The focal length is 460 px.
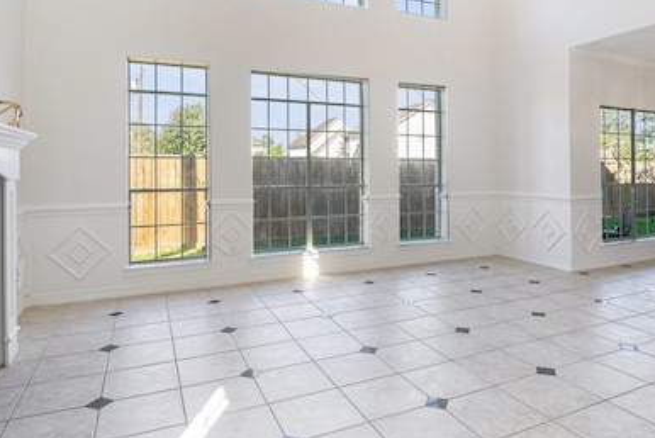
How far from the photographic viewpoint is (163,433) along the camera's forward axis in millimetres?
2594

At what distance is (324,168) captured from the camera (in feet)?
20.3

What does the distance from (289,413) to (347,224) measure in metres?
3.82

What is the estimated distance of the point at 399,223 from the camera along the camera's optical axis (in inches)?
258

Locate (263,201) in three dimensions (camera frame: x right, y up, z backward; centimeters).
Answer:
(-77, 25, -592)

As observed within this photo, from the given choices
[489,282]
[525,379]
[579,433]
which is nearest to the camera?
[579,433]

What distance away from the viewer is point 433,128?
6.76m

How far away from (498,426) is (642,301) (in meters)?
3.14

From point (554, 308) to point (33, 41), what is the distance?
5827 mm

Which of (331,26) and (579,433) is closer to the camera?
(579,433)

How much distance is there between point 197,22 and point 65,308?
3.35 meters

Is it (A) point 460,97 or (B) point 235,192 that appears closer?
(B) point 235,192

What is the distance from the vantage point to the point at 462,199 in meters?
6.80

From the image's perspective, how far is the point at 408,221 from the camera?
22.0ft

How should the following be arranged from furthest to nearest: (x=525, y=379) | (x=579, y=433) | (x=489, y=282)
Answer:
(x=489, y=282) > (x=525, y=379) > (x=579, y=433)

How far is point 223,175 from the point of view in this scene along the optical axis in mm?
5557

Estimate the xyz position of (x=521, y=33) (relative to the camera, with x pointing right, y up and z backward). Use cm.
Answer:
(290, 276, -633)

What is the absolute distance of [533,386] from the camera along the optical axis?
2.87 meters

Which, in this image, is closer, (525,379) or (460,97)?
(525,379)

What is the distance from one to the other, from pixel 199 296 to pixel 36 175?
6.63ft

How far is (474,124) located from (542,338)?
4.05 meters

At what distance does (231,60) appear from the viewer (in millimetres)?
5473

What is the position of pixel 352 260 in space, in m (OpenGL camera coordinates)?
(0.37, -0.54, -6.27)
